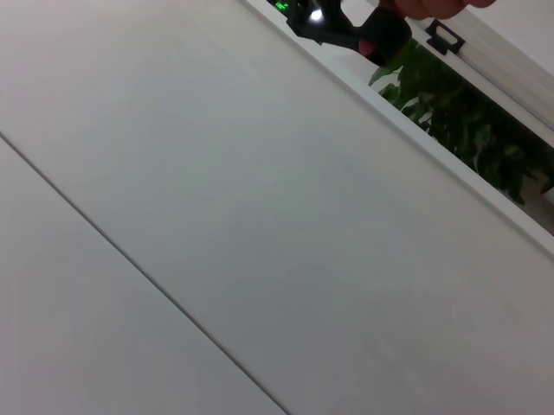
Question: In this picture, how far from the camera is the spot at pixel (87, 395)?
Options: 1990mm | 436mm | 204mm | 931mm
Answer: 436mm

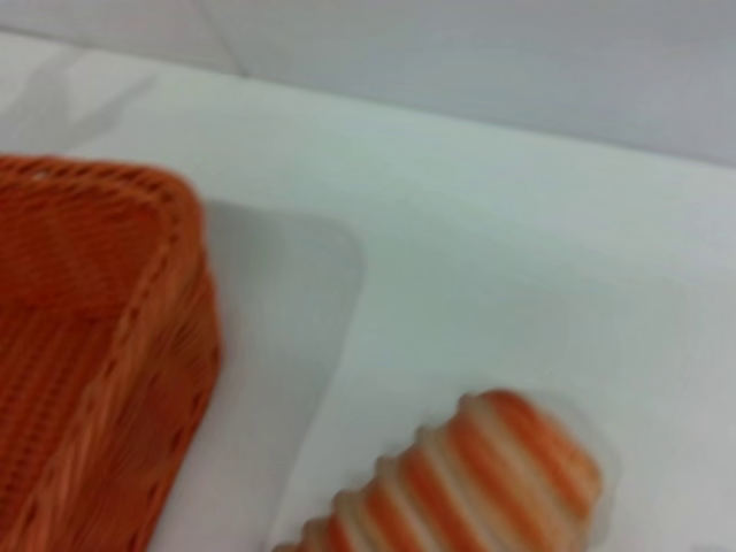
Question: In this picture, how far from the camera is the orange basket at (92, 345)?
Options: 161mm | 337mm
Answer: 337mm

